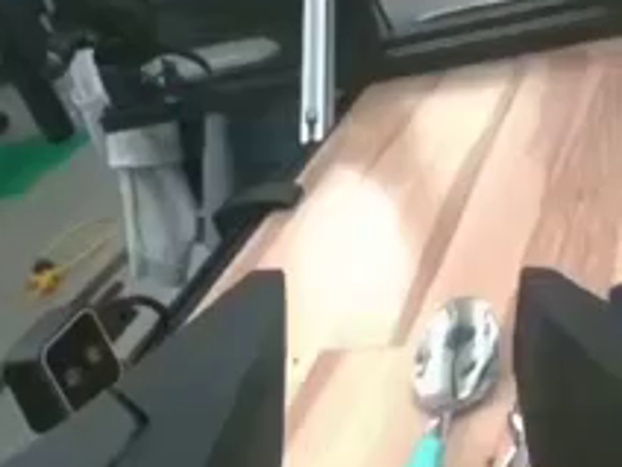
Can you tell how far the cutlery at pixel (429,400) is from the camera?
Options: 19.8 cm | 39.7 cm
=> 39.7 cm
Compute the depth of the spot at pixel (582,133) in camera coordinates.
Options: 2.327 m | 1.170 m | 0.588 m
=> 0.588 m
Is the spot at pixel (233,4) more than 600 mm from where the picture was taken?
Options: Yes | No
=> Yes
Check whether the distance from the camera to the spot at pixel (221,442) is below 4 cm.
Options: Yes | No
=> No
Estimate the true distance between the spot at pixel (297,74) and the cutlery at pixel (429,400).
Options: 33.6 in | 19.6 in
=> 19.6 in
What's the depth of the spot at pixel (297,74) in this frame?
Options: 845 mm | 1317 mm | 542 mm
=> 845 mm
